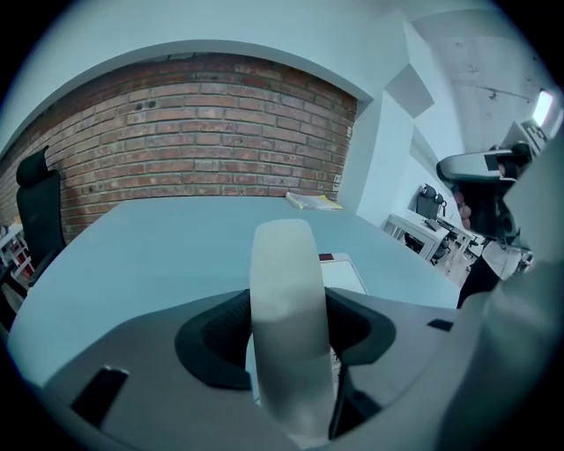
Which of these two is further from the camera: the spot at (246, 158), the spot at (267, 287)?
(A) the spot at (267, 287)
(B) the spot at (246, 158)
(B)
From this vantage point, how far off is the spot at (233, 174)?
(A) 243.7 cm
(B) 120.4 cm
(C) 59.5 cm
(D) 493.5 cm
(C)
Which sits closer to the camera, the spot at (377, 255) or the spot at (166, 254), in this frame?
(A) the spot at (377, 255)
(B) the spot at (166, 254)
(B)
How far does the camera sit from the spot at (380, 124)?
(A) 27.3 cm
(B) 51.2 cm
(B)
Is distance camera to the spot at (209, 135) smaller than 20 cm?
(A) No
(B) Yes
(A)
